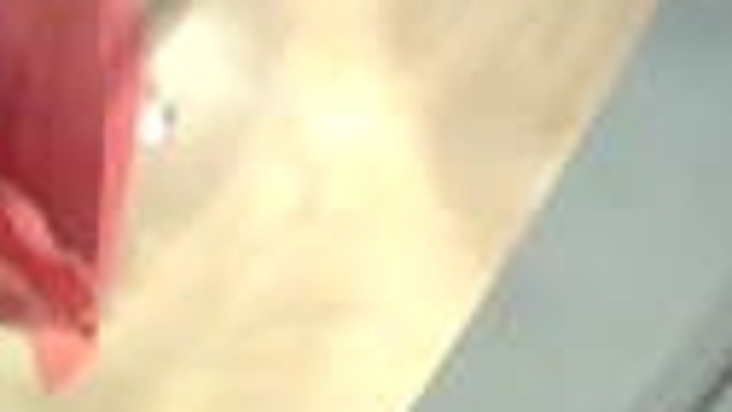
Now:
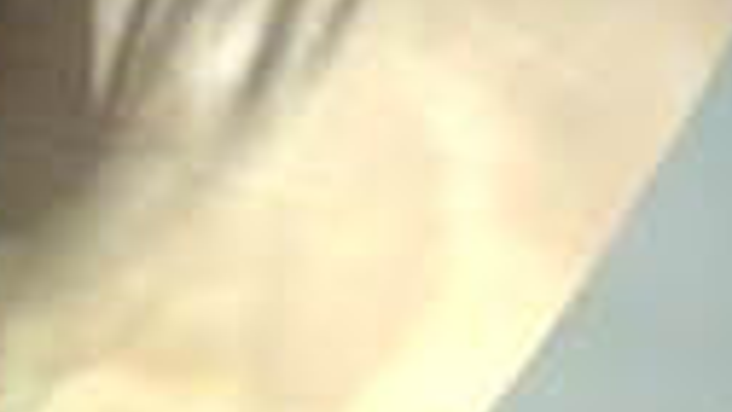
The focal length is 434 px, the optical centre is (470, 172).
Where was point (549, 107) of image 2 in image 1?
[482, 201]
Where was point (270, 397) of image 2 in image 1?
[371, 317]
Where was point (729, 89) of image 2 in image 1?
[630, 138]
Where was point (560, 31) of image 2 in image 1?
[486, 177]
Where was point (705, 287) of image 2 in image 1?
[611, 285]
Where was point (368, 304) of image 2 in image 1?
[414, 275]
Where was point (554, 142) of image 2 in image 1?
[484, 212]
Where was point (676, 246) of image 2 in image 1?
[590, 255]
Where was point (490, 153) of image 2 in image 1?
[461, 219]
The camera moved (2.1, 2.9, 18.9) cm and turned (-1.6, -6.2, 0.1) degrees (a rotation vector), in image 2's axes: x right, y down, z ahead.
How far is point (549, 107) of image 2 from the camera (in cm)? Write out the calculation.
Same point in image 1: (482, 201)
Lens distortion: small
Corrected for the turn = (482, 201) rotated by (1.6, 6.2, -0.1) degrees = (529, 189)
Shift in y = 189 − 107 = 82 px
Pixels from centre = 189 − 172 = 17 px
Depth = (focal length × move down − pixels from centre × move ahead) ÷ shift = (434 × 2.9 − 17 × 18.9) ÷ 82 = (1258.6 − 321.3) ÷ 82 = 937.3 ÷ 82 = 11.4 cm
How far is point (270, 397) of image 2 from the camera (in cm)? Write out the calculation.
Same point in image 1: (371, 317)
Lens distortion: too large to triangulate
Depth ≈ 11.0 cm
